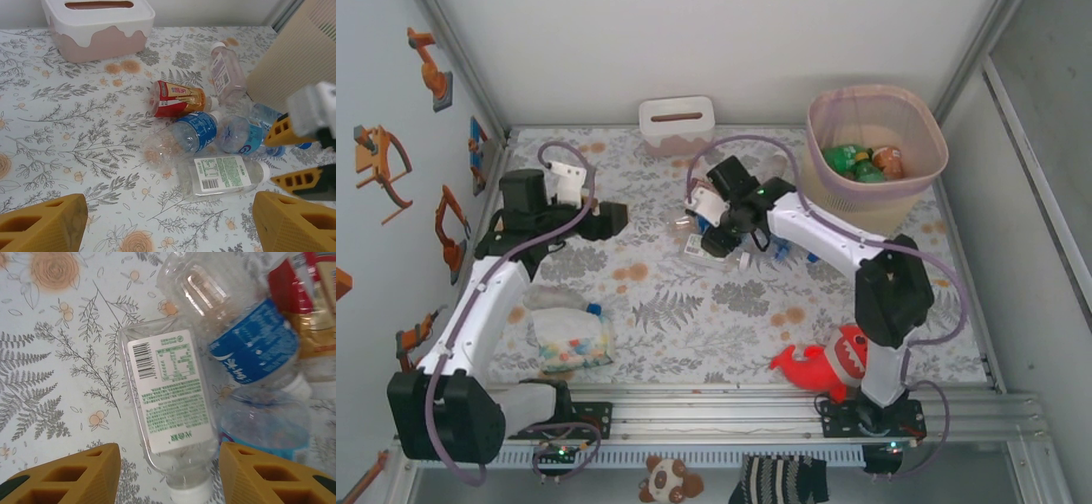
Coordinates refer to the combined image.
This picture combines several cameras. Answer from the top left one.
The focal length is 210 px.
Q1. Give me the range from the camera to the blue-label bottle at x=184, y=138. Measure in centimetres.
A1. 31.7

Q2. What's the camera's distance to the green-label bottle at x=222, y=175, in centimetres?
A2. 32.9

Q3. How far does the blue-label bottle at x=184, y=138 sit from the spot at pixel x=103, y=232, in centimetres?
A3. 17.2

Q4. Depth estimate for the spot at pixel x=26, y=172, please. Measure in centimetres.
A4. 28.1

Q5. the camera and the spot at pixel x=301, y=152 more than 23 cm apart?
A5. Yes

